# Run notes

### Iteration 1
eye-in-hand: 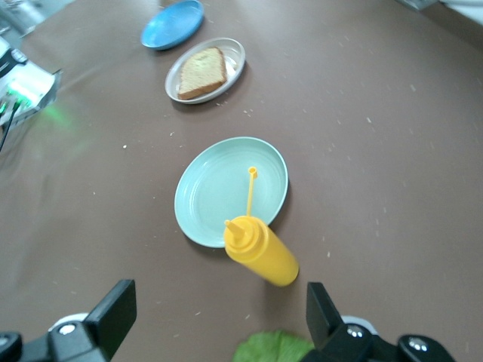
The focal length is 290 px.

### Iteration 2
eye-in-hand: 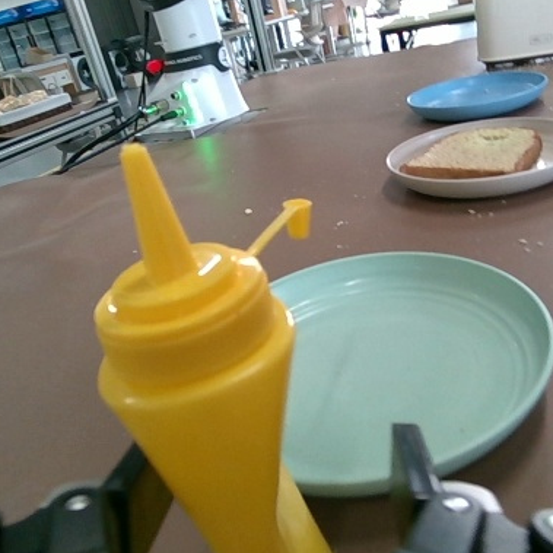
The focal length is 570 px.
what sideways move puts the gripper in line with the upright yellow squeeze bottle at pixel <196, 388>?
left: 1.4 cm
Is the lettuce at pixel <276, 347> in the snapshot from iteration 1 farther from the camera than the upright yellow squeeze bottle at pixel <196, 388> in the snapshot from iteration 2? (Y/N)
Y
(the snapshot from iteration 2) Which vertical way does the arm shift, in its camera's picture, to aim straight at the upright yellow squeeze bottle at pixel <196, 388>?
up
